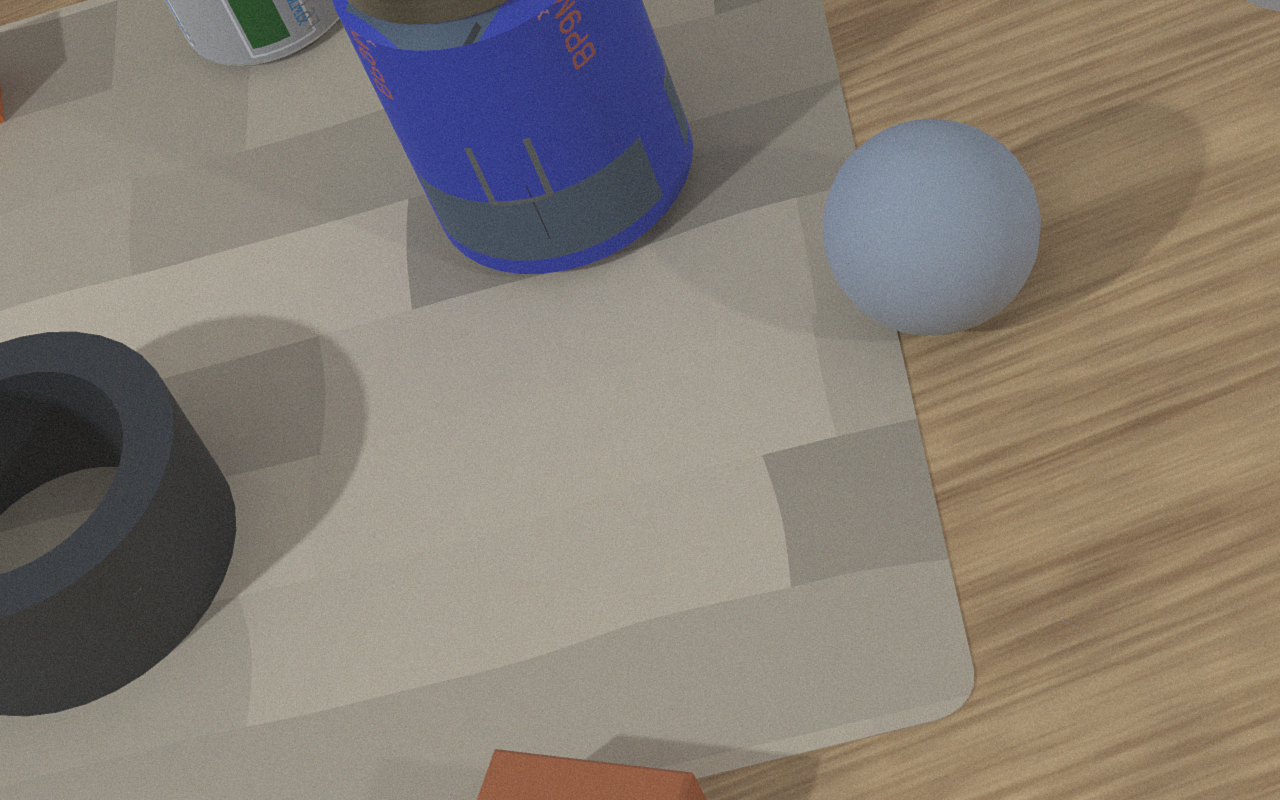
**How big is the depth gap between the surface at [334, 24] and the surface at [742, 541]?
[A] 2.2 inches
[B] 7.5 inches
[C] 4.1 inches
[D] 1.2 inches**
B

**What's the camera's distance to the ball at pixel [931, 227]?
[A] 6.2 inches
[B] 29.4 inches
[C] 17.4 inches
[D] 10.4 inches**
B

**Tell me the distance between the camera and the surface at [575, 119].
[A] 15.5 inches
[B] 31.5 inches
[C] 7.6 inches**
B

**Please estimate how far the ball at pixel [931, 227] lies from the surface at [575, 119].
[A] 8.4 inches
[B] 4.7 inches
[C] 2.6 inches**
B

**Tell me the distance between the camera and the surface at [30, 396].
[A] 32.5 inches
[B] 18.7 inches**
A

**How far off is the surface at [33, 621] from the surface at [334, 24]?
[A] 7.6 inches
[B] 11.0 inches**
B

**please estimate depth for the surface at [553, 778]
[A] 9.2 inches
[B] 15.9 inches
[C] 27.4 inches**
C

